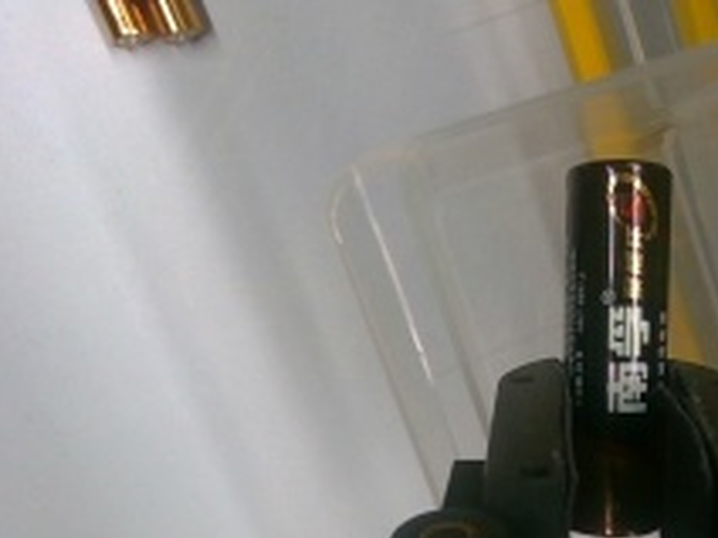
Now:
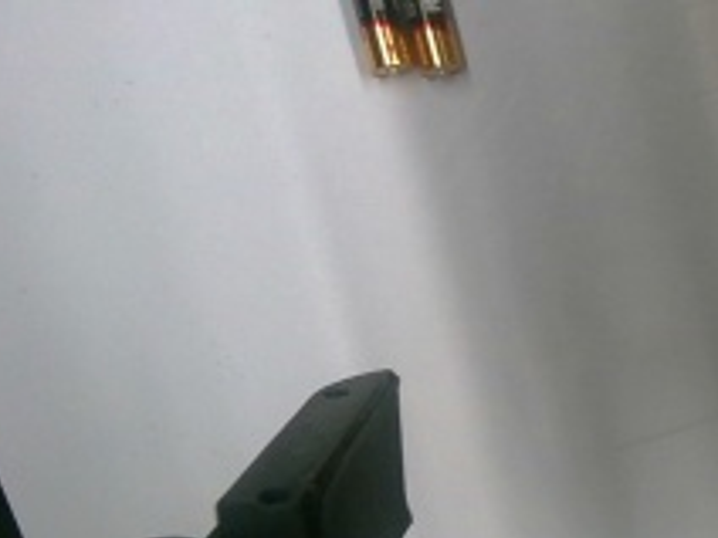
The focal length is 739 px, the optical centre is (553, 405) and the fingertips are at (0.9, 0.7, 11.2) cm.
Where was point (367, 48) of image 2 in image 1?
[104, 20]
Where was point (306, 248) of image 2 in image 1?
[83, 219]
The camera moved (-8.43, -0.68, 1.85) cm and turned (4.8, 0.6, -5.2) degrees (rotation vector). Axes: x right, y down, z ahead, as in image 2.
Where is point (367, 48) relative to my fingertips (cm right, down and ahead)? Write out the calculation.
Match in image 1: (104, 20)
Lens distortion: small
Corrected for the turn = (104, 20) rotated by (-4.8, -0.6, 5.2) degrees = (145, 56)
Disparity in x = 145 - 367 = -222 px
Pixels from centre = 145 - 553 = -408 px
Depth = (focal length * move right - pixels from centre * move ahead) / disparity = (739 * (-8.43) - (-408) * 1.85) / (-222) = (-6229.77 - (-754.8)) / (-222) = -5474.97 / (-222) = 24.7 cm
Right of the camera = (x - centre x) * depth / focal length = (367 - 553) * 24.7 / 739 = -6.2 cm
Down from the camera = (y - centre y) * depth / focal length = (48 - 405) * 24.7 / 739 = -11.9 cm
Offset = (right, down, depth) - fingertips = (-6.2, -11.9, 24.7) - (0.9, 0.7, 11.2) = (-7.1, -12.6, 13.5) cm
Between the fingers? no
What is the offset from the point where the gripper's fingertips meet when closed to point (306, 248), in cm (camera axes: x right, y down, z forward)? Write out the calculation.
Match in image 1: (83, 219)
Lens distortion: small
Corrected for the turn = (83, 219) rotated by (-4.8, -0.6, 5.2) degrees = (97, 241)
Disparity in x = 97 - 306 = -209 px
Pixels from centre = 97 - 553 = -456 px
Depth = (focal length * move right - pixels from centre * move ahead) / disparity = (739 * (-8.43) - (-456) * 1.85) / (-209) = (-6229.77 - (-843.6)) / (-209) = -5386.17 / (-209) = 25.8 cm
Right of the camera = (x - centre x) * depth / focal length = (306 - 553) * 25.8 / 739 = -8.6 cm
Down from the camera = (y - centre y) * depth / focal length = (248 - 405) * 25.8 / 739 = -5.5 cm
Offset = (right, down, depth) - fingertips = (-8.6, -5.5, 25.8) - (0.9, 0.7, 11.2) = (-9.5, -6.2, 14.6) cm
Between the fingers? no
